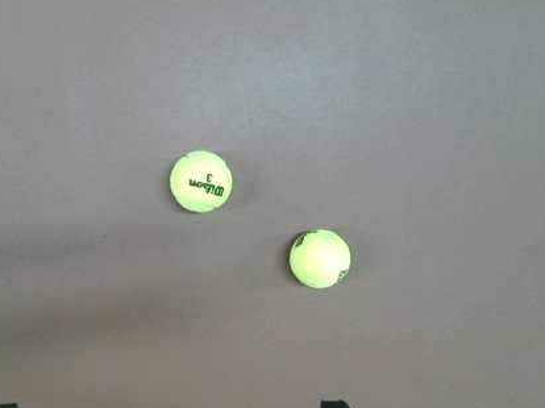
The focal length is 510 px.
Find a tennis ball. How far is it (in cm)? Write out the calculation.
Pixel: (199, 178)
Opposite edges: (187, 154), (214, 208)
Span in the image = √((214 - 187)² + (208 - 154)²) = 60 px
Real span ≈ 6.6 cm
Distance = focal length · real span / span in the image = 510 · 6.6 / 60 = 56.1 cm
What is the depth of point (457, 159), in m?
0.611
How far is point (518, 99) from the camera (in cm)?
60.2
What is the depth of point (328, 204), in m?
0.616
